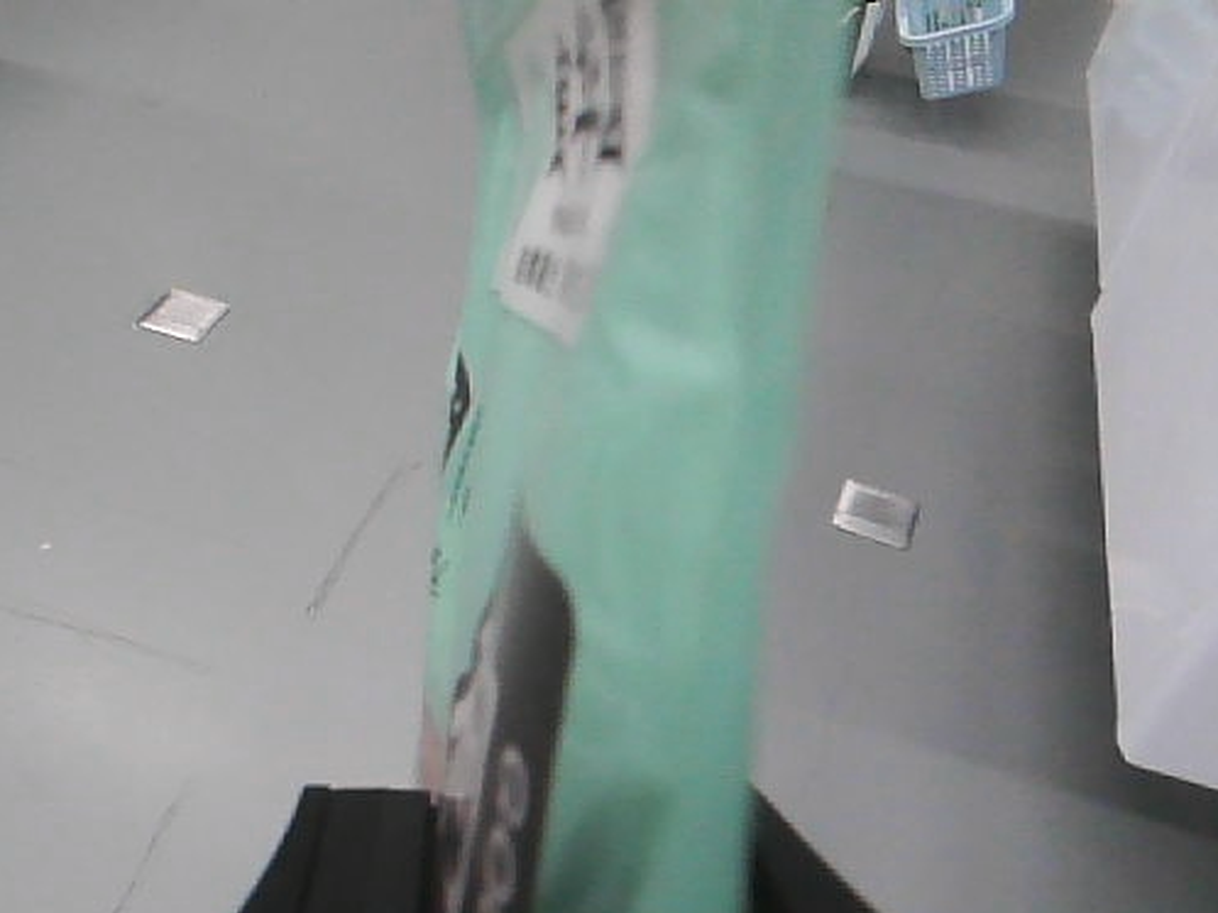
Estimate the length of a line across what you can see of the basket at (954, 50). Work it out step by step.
Physical span ≈ 18.8 cm
Edges: (911, 50), (1003, 50)
Span in the image = 1003 − 911 = 92 px
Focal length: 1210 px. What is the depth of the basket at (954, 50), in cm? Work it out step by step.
Depth = focal length × physical span / span in the image = 1210 × 18.8 / 92 = 247.3 cm
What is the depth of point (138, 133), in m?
2.375
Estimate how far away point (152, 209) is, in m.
2.186
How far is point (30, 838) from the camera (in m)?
1.291
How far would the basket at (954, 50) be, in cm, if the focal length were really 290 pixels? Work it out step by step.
Depth = focal length × physical span / span in the image = 290 × 18.8 / 92 = 59.3 cm
